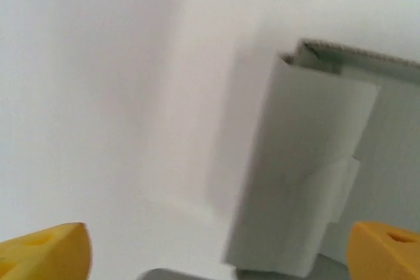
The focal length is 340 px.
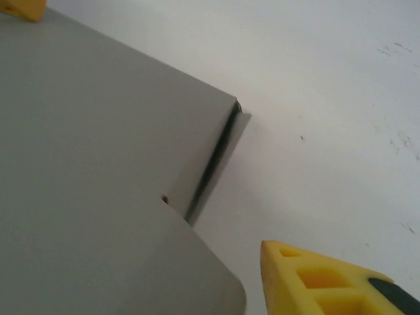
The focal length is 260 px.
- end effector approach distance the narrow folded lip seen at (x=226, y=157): 0.094 m
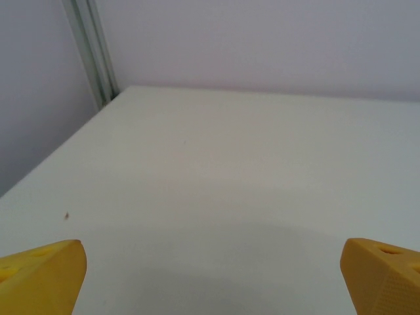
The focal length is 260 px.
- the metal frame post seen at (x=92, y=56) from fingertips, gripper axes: 0.192 m to the left / 0.037 m up / 0.368 m forward
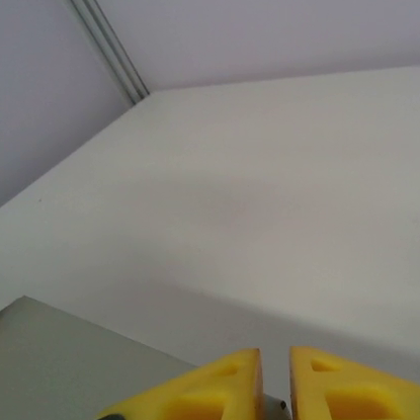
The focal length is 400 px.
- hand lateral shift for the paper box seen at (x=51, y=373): 0.072 m to the left
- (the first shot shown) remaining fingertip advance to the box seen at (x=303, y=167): 0.054 m
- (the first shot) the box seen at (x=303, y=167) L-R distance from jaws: 0.037 m to the right
